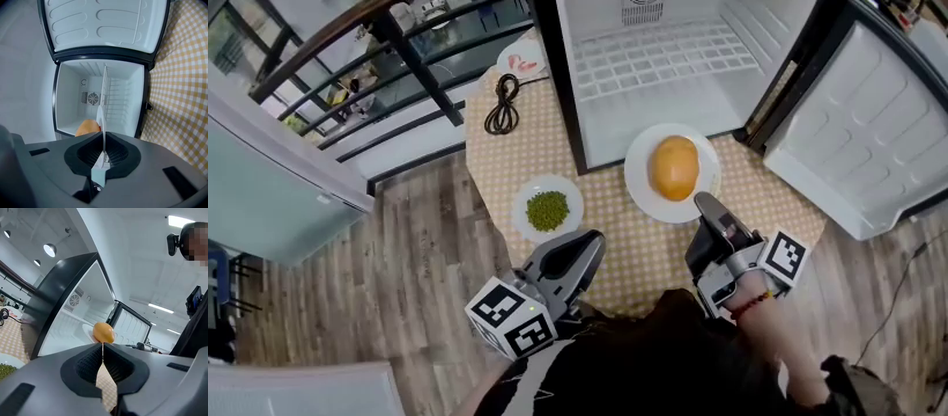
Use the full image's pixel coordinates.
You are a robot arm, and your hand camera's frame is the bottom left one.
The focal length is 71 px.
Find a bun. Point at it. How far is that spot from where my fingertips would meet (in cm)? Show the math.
Where the fingertips would meet: pixel (106, 339), depth ≈ 11.0 cm
Bun: pixel (104, 332), depth ≈ 23.7 cm
Ahead = object depth - fingertip depth = 23.7 - 11.0 = 12.7 cm
Right of the fingertips ≈ 0.0 cm
Down from the fingertips ≈ 3.5 cm
Distance = √(ahead² + right² + down²) = √(12.7² + 0.0² + 3.5²) = 13.2 cm
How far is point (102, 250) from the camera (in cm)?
129.7
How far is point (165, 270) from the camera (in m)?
2.014
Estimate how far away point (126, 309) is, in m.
0.578
